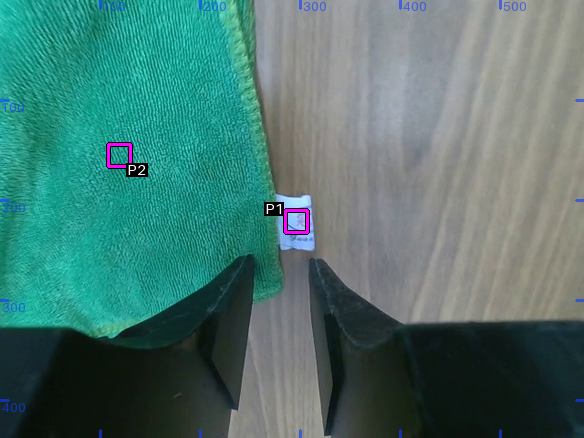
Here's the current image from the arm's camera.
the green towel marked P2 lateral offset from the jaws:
Left by 0.062 m
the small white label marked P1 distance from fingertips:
0.019 m
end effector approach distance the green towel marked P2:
0.025 m
